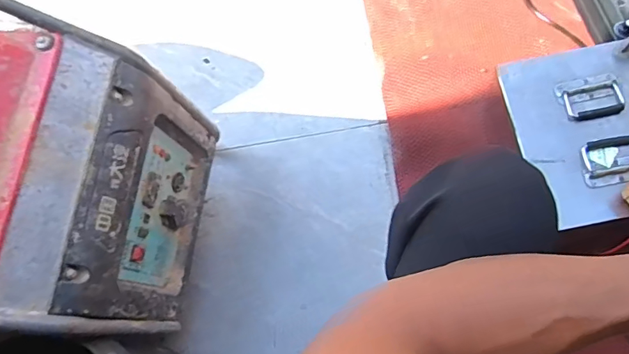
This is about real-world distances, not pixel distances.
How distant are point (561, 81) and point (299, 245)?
56.8cm

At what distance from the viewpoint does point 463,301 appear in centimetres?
30.4

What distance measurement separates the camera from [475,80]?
3.210 feet

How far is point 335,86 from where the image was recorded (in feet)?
3.478

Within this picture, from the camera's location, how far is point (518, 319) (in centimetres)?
29.4

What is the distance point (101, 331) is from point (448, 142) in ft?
2.245

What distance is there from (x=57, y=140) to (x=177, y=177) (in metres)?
0.220

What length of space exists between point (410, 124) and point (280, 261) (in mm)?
383

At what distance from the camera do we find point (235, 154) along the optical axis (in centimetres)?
102.5

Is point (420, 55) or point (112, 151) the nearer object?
point (112, 151)

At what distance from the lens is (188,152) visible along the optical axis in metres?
0.870

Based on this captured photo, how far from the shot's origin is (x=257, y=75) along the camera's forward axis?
1.088 m

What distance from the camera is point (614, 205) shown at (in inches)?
26.63

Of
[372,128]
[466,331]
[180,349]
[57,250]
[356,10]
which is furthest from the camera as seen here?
[356,10]

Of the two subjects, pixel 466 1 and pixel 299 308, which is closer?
pixel 299 308

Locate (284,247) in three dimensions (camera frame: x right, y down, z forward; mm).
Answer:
(-54, 142, 929)

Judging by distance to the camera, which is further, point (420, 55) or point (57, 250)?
point (420, 55)

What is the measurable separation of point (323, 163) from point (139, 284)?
0.416 metres

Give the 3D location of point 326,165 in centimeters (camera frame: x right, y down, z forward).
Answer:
(3.1, -2.1, 97.3)

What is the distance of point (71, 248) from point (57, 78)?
0.708ft

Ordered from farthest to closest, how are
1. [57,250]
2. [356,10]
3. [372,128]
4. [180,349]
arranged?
[356,10] → [372,128] → [180,349] → [57,250]

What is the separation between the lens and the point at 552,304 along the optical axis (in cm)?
29.3

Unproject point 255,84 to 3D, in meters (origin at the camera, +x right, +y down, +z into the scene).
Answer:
(-0.122, -0.200, 1.086)
